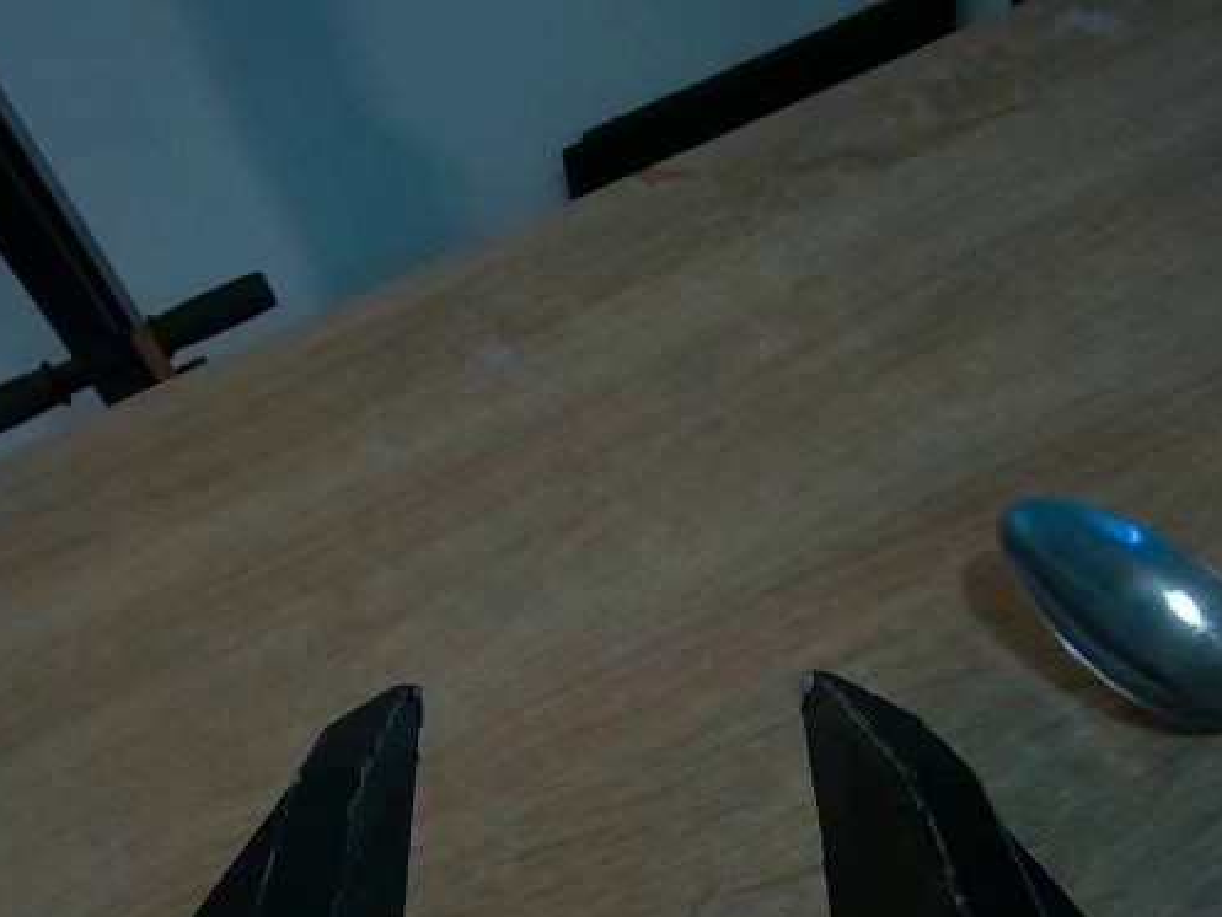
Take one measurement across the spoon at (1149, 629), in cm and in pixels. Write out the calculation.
Real size ≈ 3.3 cm
Edge pixels: (1111, 687), (1197, 558)
Size in pixels = √((1197 − 1111)² + (687 − 558)²) = 155 px
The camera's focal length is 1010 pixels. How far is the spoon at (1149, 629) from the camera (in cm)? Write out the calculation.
Distance from the camera = focal length × real size ÷ size in pixels = 1010 × 3.3 ÷ 155 = 21.5 cm
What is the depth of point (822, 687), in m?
0.104
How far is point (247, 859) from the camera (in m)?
0.079
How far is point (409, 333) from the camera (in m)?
0.385
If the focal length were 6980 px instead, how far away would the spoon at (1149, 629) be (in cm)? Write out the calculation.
Distance from the camera = focal length × real size ÷ size in pixels = 6980 × 3.3 ÷ 155 = 148.6 cm
